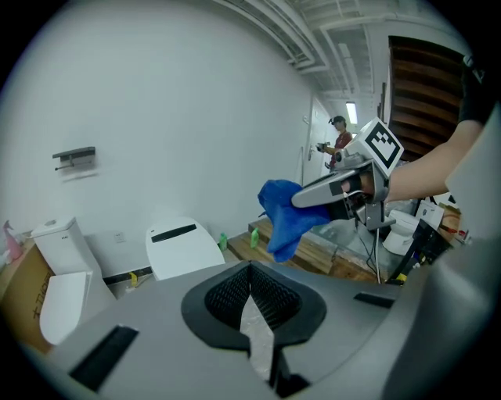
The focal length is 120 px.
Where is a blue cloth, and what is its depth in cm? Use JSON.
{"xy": [291, 221], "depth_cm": 17.9}
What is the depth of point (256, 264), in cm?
10.0
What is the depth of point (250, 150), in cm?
117.1
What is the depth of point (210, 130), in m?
0.85
